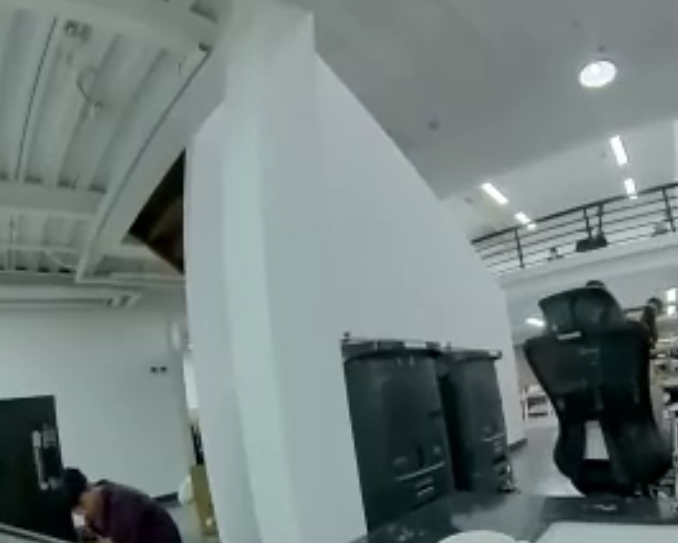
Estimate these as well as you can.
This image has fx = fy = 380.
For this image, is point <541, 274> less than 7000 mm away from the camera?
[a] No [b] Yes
b
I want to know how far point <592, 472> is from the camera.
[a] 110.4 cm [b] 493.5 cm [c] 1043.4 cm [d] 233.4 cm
a
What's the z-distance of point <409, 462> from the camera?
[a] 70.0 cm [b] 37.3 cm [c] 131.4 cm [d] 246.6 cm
c
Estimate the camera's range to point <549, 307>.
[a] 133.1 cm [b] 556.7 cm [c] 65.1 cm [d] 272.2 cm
a
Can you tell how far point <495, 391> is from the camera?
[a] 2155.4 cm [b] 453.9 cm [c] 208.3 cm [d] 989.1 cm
c
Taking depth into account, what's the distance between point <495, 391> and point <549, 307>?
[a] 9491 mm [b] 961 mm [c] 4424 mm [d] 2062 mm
b
